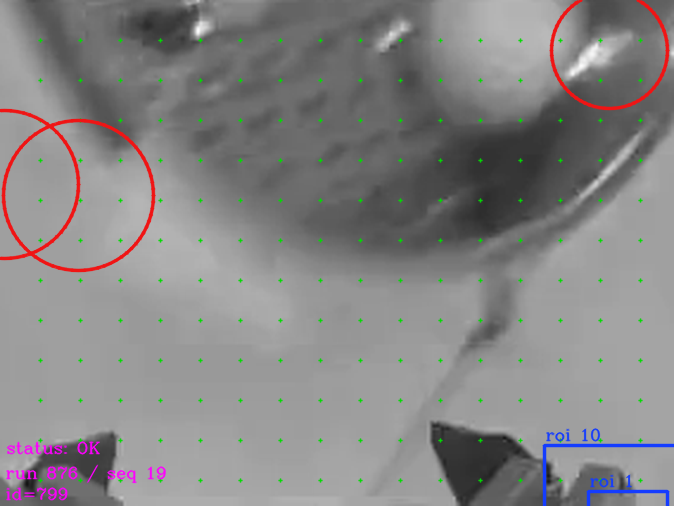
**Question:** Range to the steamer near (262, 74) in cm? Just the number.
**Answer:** 32.9

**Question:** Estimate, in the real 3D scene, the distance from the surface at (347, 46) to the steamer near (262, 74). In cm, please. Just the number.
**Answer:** 4.3

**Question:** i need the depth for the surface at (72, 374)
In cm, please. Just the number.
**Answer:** 43.8

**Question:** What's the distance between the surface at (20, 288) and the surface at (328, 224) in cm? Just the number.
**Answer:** 22.3

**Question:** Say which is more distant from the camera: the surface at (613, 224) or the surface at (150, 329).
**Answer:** surface at (613, 224)

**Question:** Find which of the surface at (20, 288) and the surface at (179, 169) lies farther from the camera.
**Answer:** surface at (20, 288)

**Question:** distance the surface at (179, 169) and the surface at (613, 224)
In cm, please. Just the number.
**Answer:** 47.0

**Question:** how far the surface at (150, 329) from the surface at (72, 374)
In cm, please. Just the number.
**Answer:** 5.3

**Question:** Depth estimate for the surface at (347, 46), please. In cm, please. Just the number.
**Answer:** 34.7

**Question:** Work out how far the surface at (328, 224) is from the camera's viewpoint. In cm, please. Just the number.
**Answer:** 27.9

